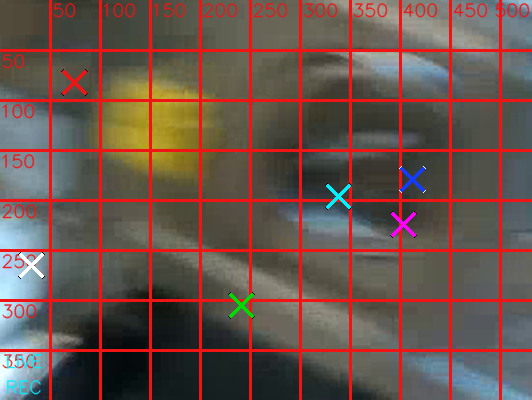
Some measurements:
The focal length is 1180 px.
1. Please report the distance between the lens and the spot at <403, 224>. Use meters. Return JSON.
{"result_m": 0.243}
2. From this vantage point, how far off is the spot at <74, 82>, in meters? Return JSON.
{"result_m": 0.264}
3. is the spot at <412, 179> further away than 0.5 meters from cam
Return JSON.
{"result": false}
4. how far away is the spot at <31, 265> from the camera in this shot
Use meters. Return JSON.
{"result_m": 0.541}
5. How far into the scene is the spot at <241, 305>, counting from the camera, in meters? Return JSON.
{"result_m": 0.276}
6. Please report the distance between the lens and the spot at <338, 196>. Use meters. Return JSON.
{"result_m": 0.247}
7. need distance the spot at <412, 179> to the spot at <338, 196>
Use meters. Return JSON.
{"result_m": 0.018}
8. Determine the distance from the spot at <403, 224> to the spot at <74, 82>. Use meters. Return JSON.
{"result_m": 0.080}
